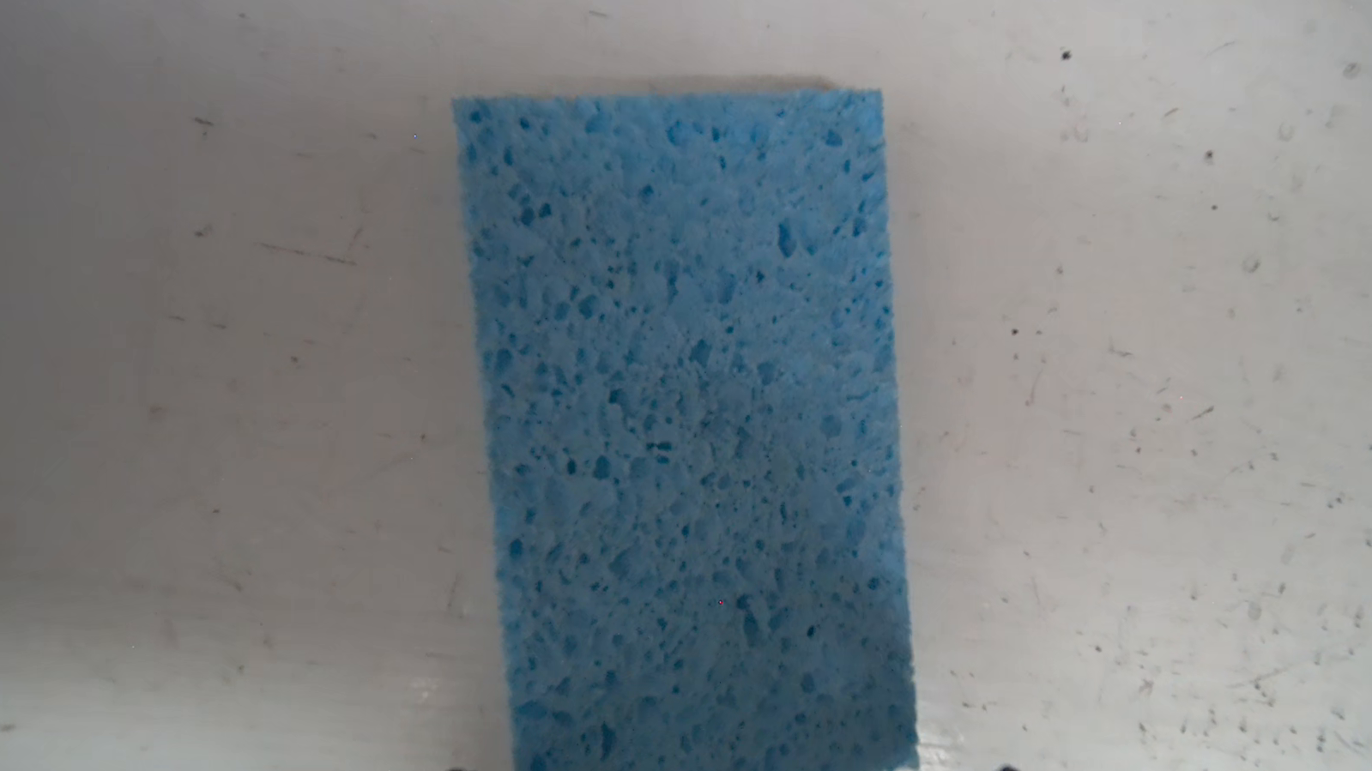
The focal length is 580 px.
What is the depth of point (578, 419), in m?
0.102
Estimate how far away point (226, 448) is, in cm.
11.0
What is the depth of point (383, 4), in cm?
11.0
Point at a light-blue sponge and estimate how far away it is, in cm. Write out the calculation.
Pixel: (681, 244)
Edge pixels: (489, 463), (897, 426)
Apparent size = sqrt((897 - 489)^2 + (463 - 426)^2) = 410 px
Physical size ≈ 7.4 cm
Distance from the camera = focal length * physical size / apparent size = 580 * 7.4 / 410 = 10.5 cm
